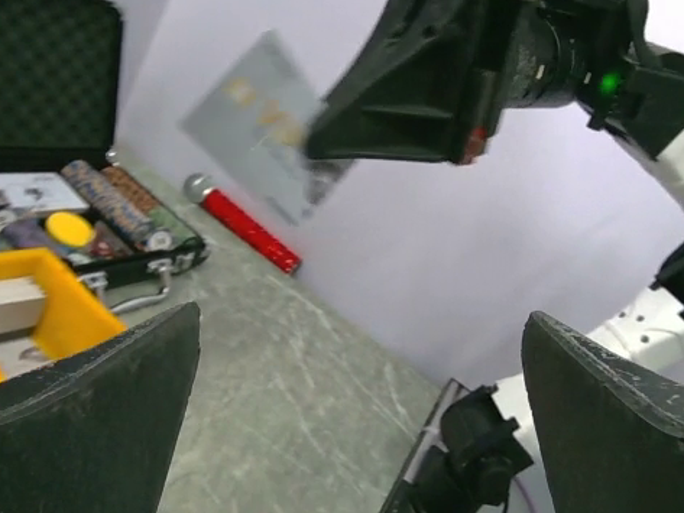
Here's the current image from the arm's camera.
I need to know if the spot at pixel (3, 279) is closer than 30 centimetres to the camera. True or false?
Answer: false
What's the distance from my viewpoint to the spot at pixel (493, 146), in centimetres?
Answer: 75.9
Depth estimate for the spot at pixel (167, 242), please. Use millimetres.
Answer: 715
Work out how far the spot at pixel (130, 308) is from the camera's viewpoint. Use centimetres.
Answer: 63.3
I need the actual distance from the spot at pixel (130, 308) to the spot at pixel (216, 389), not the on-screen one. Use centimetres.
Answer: 13.3
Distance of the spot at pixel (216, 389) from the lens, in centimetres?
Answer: 59.8
